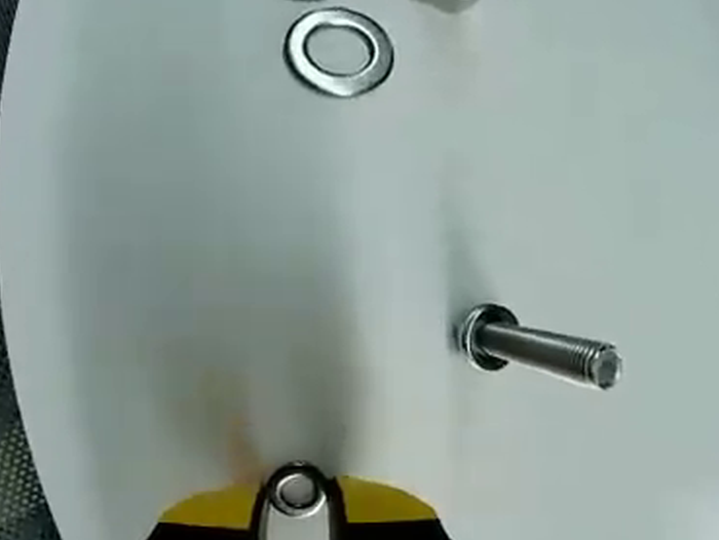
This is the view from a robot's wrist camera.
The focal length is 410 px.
(1) depth of the surface at (273, 258)
Reply in plain English.
Solution: Relative to the camera, the surface at (273, 258) sits at a depth of 4.9 inches.
(2) How far away from the viewer does the white table @ (217, 266) sit? Reply in plain English.
Solution: The white table @ (217, 266) sits 4.7 inches from the camera.
(3) How far is the surface at (363, 80) from where the picture was taken? Reply in plain English.
Solution: The distance from the camera to the surface at (363, 80) is 5.2 inches.
(4) With the surface at (238, 509) as zero, what's the depth of the surface at (34, 250)? Reply in plain English.
Solution: The extra depth of the surface at (34, 250) over the surface at (238, 509) is 1.0 inches.
(5) I'd like the distance from the camera to the washer @ (295, 490). Reply in plain English.
Solution: Measured from the camera, the washer @ (295, 490) is 4.7 inches away.
(6) How far off is the washer @ (295, 490) from the surface at (363, 80)? Reply in plain English.
Solution: As the crow flies, the surface at (363, 80) to the washer @ (295, 490) is 5.5 inches.
